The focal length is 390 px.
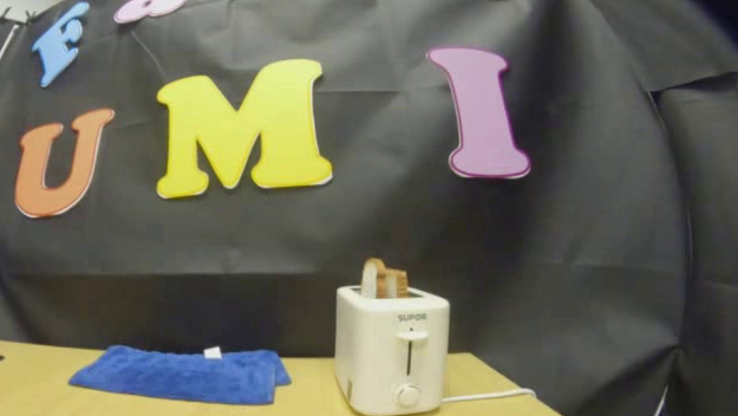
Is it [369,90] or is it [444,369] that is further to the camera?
[369,90]

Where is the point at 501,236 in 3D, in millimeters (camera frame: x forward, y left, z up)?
(746, -263, -46)

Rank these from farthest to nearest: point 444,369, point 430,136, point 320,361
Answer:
point 430,136, point 320,361, point 444,369

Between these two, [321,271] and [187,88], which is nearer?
[321,271]

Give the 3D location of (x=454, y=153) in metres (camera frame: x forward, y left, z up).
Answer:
(0.757, -0.170, 0.130)

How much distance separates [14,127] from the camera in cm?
89.2

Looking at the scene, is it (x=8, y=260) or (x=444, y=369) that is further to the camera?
(x=8, y=260)

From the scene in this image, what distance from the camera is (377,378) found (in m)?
0.433

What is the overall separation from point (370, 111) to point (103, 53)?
85.5 cm

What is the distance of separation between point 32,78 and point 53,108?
29.2 centimetres

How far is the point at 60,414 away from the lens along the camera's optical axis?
314 mm

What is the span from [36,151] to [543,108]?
52.12 inches

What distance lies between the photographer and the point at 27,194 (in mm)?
808

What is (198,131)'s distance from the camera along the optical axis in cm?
80.5

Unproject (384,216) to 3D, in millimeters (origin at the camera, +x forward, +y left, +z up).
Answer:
(744, -29, -17)

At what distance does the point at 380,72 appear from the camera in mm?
811

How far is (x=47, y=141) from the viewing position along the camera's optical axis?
0.855m

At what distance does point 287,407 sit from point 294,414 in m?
0.026

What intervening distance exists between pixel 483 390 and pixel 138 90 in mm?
1076

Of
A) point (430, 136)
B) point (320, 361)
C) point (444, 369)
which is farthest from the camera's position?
point (430, 136)

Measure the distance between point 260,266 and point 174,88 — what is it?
0.557m

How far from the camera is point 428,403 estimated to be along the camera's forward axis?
435 mm

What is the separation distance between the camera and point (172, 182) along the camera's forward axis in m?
0.778
